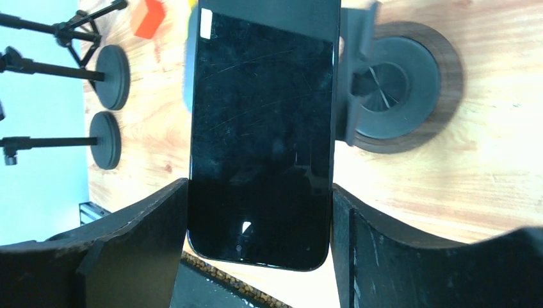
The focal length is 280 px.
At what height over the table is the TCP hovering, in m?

0.105 meters

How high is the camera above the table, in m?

0.215 meters

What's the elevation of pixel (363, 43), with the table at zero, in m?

0.073 meters

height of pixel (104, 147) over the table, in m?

0.017 meters

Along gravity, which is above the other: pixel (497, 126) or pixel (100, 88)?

Pixel (100, 88)

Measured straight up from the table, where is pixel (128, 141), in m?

0.000 meters

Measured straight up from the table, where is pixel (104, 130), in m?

0.017 meters

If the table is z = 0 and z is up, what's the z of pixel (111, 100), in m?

0.017 meters

